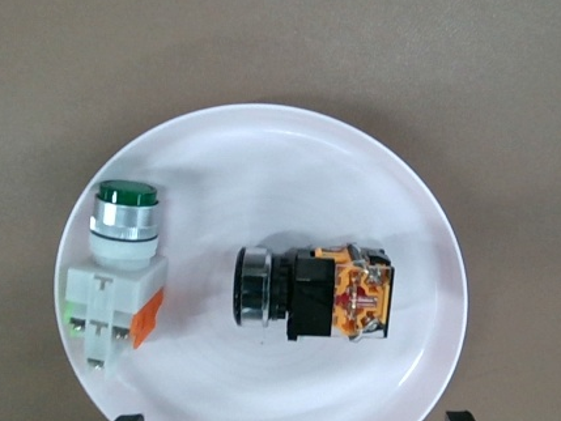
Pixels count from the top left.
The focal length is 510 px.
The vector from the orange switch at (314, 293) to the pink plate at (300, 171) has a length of 0.056 meters.
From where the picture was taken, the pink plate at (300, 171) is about 0.231 meters away.
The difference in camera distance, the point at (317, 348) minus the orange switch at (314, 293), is 0.036 meters.
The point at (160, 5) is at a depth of 0.224 meters.
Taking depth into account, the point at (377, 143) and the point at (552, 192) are 0.088 meters apart.
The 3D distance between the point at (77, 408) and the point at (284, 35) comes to 0.216 meters.
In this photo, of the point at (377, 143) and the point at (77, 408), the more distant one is the point at (77, 408).
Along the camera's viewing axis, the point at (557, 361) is 0.242 meters out.
